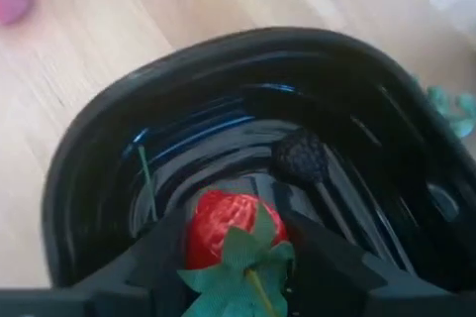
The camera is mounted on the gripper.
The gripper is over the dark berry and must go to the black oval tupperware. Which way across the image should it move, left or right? left
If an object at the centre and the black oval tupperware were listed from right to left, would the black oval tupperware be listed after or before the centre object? after
